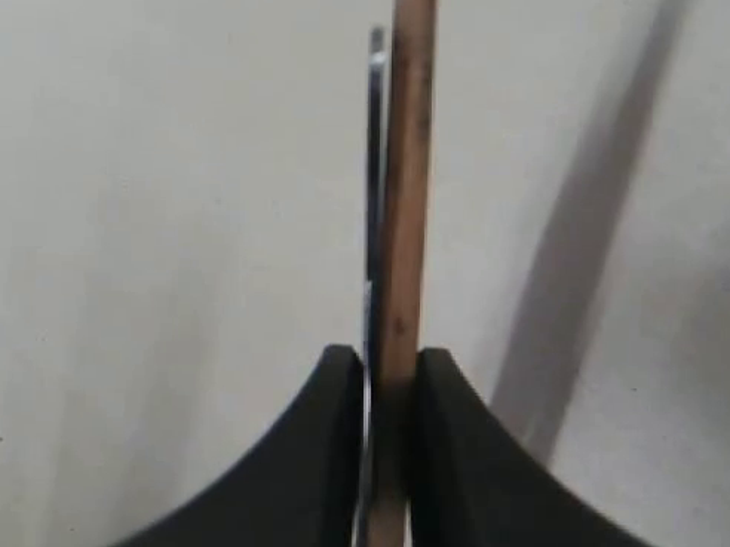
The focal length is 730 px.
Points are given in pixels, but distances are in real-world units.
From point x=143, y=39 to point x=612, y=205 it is 14.6 cm.
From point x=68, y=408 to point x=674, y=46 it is 22.3 cm.
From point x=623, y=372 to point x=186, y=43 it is 14.3 cm.
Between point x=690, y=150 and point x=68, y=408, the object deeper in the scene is point x=68, y=408.
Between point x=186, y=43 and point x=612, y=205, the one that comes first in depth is point x=612, y=205.
